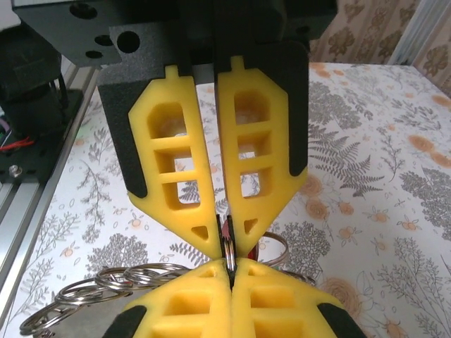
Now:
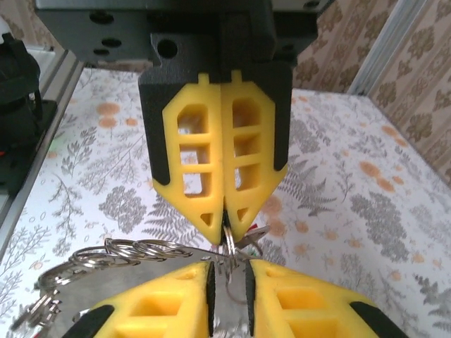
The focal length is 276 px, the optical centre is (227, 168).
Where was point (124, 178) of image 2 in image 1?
hidden
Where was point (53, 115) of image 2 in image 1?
[80, 104]
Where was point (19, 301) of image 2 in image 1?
[51, 288]
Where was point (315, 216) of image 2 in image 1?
[360, 196]
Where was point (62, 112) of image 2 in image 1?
[88, 100]
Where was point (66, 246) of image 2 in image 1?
[95, 233]
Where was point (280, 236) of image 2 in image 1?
[321, 218]
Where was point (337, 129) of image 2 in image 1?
[379, 102]
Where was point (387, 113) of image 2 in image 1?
[438, 82]
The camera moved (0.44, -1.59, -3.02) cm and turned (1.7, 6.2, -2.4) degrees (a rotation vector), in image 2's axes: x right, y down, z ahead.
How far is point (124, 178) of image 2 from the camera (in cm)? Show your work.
In image 1: hidden, so can't triangulate
Estimated depth: about 39.2 cm
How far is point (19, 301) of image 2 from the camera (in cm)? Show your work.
In image 1: (51, 288)
Lens distortion: small
With the camera's turn undone = (51, 288) rotated by (-1.7, -6.2, 2.4) degrees = (-3, 299)
Shift in x = -3 - 19 = -22 px
Pixels from centre = -3 - 227 = -230 px
Depth = (focal length * move right - pixels from centre * move ahead) / shift = (276 * 0.44 - (-230) * (-3.02)) / (-22) = (121.44 - 694.6) / (-22) = -573.16 / (-22) = 26.1 cm
